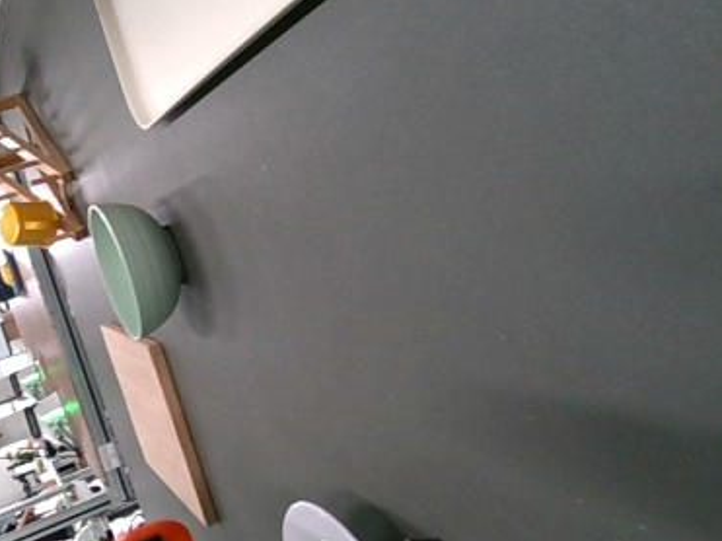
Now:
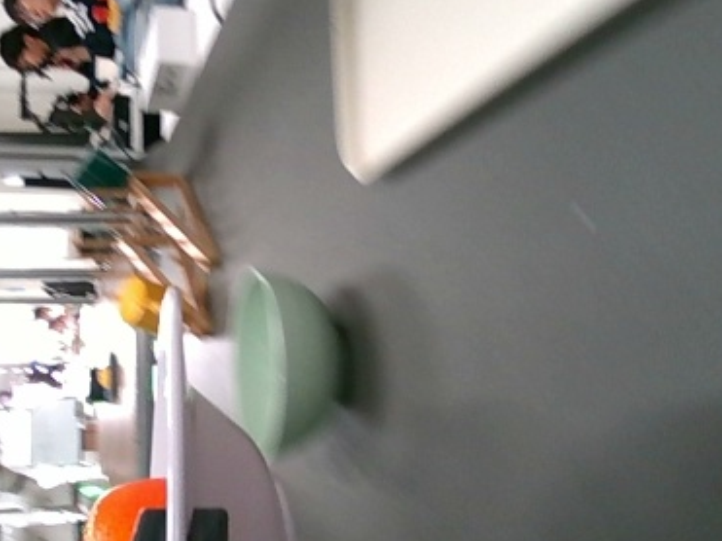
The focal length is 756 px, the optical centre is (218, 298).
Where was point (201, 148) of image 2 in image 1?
[28, 73]
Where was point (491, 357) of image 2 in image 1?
[249, 247]
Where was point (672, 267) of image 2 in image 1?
[305, 196]
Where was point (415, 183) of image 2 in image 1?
[181, 129]
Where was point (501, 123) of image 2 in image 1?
[214, 97]
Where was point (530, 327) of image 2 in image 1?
[260, 229]
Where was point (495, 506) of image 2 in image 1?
[274, 337]
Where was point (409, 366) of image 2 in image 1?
[212, 254]
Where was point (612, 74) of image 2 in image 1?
[255, 79]
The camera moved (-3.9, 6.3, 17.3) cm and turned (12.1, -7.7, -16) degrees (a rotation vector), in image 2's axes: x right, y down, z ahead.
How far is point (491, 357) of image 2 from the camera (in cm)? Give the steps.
Same point in image 1: (249, 247)
Lens distortion: small
Corrected for the turn = (249, 247) rotated by (-12.1, 7.7, 16) degrees = (342, 431)
Disparity in x = 342 - 491 = -149 px
Pixels from centre = 342 - 218 = 124 px
Depth = (focal length · move right - pixels from centre · move ahead) / disparity = (756 · (-3.9) - 124 · 17.3) / (-149) = (-2948.4 - 2145.2) / (-149) = -5093.6 / (-149) = 34.2 cm
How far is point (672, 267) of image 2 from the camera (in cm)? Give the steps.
Same point in image 1: (305, 196)
Lens distortion: small
Corrected for the turn = (305, 196) rotated by (-12.1, 7.7, 16) degrees = (412, 397)
Disparity in x = 412 - 672 = -260 px
Pixels from centre = 412 - 218 = 194 px
Depth = (focal length · move right - pixels from centre · move ahead) / disparity = (756 · (-3.9) - 194 · 17.3) / (-260) = (-2948.4 - 3356.2) / (-260) = -6304.6 / (-260) = 24.2 cm
